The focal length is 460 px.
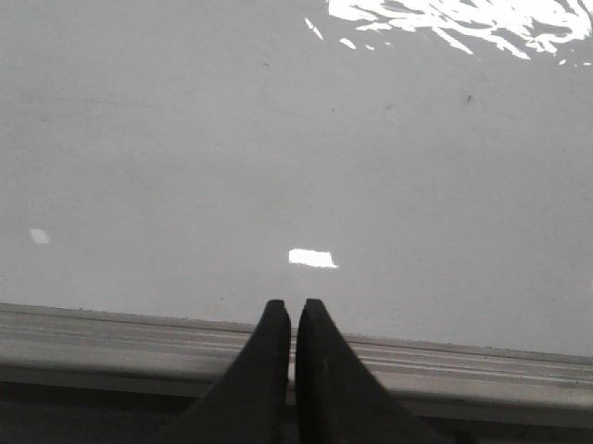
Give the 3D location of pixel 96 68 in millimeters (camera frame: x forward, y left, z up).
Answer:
(162, 70, 47)

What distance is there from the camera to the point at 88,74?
0.162 metres

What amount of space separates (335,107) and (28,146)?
107mm

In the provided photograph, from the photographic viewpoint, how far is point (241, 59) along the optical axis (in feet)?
0.533

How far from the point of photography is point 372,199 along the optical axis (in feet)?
0.521

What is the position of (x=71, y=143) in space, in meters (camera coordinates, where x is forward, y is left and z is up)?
(0.158, 0.077, 0.021)

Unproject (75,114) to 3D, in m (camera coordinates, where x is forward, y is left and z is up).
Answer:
(0.160, 0.077, 0.031)

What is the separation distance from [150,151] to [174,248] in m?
0.035

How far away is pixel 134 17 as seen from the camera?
0.538 feet

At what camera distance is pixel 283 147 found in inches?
6.28

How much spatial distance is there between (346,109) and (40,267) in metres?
0.116

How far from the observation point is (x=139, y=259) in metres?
0.152

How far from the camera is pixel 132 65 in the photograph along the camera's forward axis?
0.162 m

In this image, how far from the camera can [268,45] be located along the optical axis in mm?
163

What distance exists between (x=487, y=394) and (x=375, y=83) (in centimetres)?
11.3

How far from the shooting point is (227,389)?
0.244 ft

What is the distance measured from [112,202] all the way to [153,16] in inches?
2.67

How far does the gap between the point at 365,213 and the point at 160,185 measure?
7.1 centimetres
